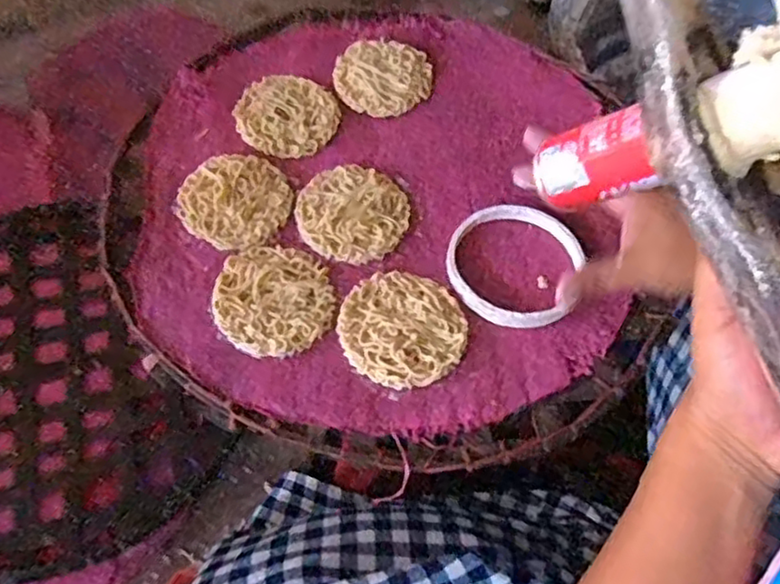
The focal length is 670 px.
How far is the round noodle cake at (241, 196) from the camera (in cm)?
45.2
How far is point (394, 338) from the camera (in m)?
0.404
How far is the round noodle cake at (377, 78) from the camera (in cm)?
52.3
